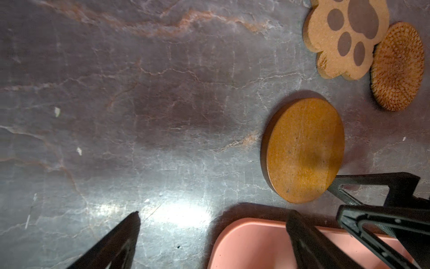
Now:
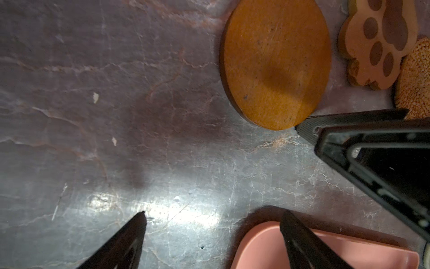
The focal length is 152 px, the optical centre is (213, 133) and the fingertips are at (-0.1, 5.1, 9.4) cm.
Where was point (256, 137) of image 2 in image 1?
[224, 137]
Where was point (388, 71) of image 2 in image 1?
[359, 60]
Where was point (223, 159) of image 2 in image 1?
[192, 160]
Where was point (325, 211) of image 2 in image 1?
[307, 205]
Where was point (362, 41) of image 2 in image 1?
[328, 34]
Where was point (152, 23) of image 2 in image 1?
[106, 37]
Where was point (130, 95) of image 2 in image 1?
[91, 106]
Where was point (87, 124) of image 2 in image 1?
[51, 137]
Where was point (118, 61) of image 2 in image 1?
[76, 75]
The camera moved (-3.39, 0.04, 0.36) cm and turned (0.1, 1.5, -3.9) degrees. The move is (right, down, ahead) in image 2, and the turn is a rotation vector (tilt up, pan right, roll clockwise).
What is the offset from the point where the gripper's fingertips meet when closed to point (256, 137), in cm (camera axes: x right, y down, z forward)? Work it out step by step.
In image 1: (224, 137)
Lens distortion: small
Corrected for the turn = (224, 137) rotated by (-0.1, -1.5, 3.9) degrees = (220, 138)
Disparity in x = 220 - 256 = -36 px
Pixels from centre = 220 - 213 = 7 px
Depth = (focal length · move right - pixels from centre · move ahead) / disparity = (152 · (-3.39) - 7 · 0.36) / (-36) = (-515.28 - 2.52) / (-36) = -517.8 / (-36) = 14.4 cm
Right of the camera = (x - centre x) · depth / focal length = (256 - 213) · 14.4 / 152 = 4.1 cm
Down from the camera = (y - centre y) · depth / focal length = (137 - 133) · 14.4 / 152 = 0.4 cm
From the fingertips = (right, down, depth) - fingertips = (4.1, 0.4, 14.4) - (-0.1, 5.1, 9.4) = (4.2, -4.7, 5.0) cm
Between the fingers? no
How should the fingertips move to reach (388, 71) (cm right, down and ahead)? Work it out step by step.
In image 1: (359, 60)
Lens distortion: small
Corrected for the turn = (359, 60) rotated by (-0.1, -1.5, 3.9) degrees = (356, 72)
Disparity in x = 356 - 388 = -32 px
Pixels from centre = 356 - 213 = 143 px
Depth = (focal length · move right - pixels from centre · move ahead) / disparity = (152 · (-3.39) - 143 · 0.36) / (-32) = (-515.28 - 51.48) / (-32) = -566.76 / (-32) = 17.7 cm
Right of the camera ≈ 20.4 cm
Down from the camera ≈ -6.8 cm
From the fingertips = (right, down, depth) - fingertips = (20.4, -6.8, 17.7) - (-0.1, 5.1, 9.4) = (20.5, -11.9, 8.3) cm
Between the fingers? no
